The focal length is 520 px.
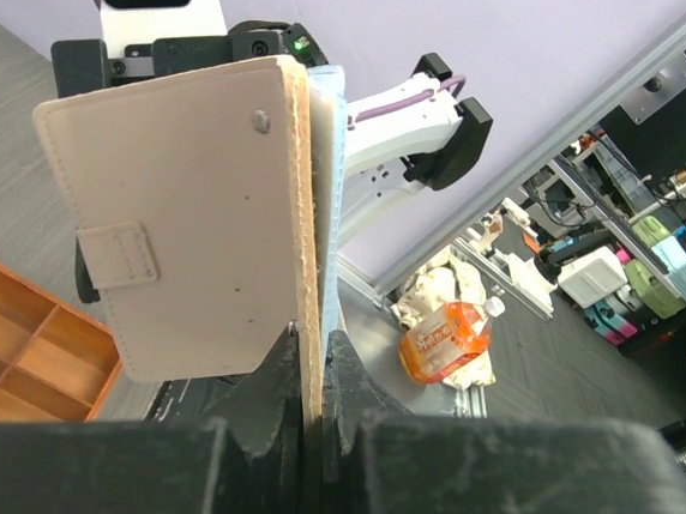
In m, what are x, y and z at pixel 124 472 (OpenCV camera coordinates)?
(-0.014, 0.013, 0.031)

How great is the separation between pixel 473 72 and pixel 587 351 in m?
4.148

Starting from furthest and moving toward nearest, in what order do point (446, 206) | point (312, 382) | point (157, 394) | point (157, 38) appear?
1. point (446, 206)
2. point (157, 394)
3. point (157, 38)
4. point (312, 382)

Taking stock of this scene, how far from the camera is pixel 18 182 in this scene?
0.634 m

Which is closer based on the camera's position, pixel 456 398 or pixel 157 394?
pixel 157 394

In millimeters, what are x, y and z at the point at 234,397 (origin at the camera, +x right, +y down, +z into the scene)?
(-19, 24, 89)

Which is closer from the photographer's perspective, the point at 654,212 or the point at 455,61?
the point at 455,61

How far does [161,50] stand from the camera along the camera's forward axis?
0.237 m

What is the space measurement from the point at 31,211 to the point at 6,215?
0.103 ft

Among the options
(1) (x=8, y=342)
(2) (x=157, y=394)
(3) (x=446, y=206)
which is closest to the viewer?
(1) (x=8, y=342)

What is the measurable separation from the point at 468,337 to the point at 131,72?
2.382 feet

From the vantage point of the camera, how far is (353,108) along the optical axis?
44.9cm

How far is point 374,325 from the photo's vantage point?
96.3 centimetres

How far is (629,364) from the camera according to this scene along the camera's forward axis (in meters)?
4.839

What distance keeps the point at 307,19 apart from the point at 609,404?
4.053 m

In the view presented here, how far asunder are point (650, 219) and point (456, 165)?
449.0 cm

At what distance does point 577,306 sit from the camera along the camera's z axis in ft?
16.103

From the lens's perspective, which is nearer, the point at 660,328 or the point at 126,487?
the point at 126,487

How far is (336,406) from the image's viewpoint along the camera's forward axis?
8.4 cm

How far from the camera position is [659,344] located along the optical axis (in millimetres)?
4610

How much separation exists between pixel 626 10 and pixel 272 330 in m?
0.791

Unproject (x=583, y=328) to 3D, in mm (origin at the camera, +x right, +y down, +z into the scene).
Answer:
(2122, 640, 4663)

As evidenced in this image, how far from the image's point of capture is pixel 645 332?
4.644 m
